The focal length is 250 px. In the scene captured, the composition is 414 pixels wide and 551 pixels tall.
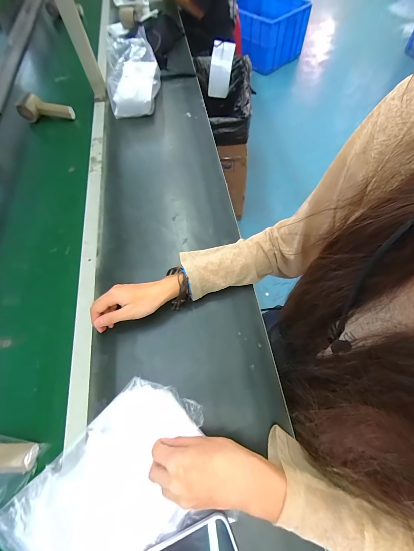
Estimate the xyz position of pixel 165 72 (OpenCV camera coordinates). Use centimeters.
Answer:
(-13.9, -67.9, 81.9)

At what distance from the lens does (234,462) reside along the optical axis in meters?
0.272

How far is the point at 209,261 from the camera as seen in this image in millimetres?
441

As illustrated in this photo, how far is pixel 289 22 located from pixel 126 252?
100.74 inches

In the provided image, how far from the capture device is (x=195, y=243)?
0.524m

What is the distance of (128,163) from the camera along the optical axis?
640 mm

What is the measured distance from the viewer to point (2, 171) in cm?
120.7

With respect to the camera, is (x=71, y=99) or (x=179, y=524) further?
(x=71, y=99)

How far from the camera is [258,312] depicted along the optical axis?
1.468ft

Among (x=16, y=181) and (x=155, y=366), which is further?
(x=16, y=181)

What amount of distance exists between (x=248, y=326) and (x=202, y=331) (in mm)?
83

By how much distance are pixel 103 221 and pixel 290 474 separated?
0.541 meters

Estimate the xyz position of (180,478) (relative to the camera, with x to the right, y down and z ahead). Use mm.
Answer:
(-29, 222, 268)

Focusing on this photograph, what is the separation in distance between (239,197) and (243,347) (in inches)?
40.14

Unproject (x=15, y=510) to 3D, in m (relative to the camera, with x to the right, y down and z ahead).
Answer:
(-0.228, 0.280, 0.292)

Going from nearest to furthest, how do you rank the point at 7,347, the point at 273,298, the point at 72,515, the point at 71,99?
the point at 72,515, the point at 7,347, the point at 71,99, the point at 273,298

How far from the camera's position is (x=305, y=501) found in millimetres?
251

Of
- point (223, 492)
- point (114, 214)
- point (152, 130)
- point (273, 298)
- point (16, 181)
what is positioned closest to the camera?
point (223, 492)

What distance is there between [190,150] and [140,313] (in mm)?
481

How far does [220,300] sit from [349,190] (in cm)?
27.5

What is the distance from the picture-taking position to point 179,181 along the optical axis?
2.031 ft

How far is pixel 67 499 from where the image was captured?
1.054 feet

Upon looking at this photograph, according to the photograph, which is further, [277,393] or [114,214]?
[114,214]
